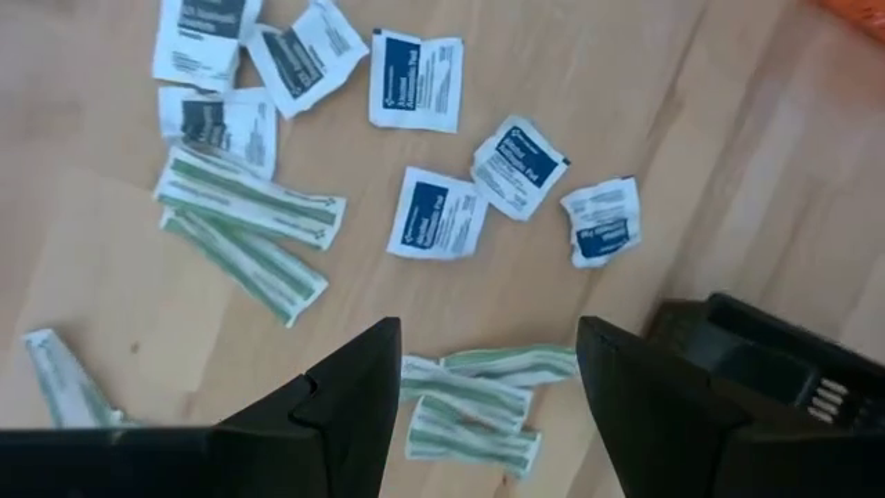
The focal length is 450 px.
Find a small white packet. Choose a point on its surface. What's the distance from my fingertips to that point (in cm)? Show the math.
Where the fingertips would meet: pixel (487, 331), depth ≈ 11.0 cm
Small white packet: pixel (416, 64), depth ≈ 23.5 cm
Ahead = object depth − fingertip depth = 23.5 − 11.0 = 12.5 cm
Right of the fingertips ≈ -2.5 cm
Down from the fingertips ≈ -11.8 cm
Distance = √(ahead² + right² + down²) = √(12.5² + (-2.5)² + (-11.8)²) = 17.4 cm
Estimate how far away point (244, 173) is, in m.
0.227
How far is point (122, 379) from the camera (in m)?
0.234
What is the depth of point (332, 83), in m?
0.226
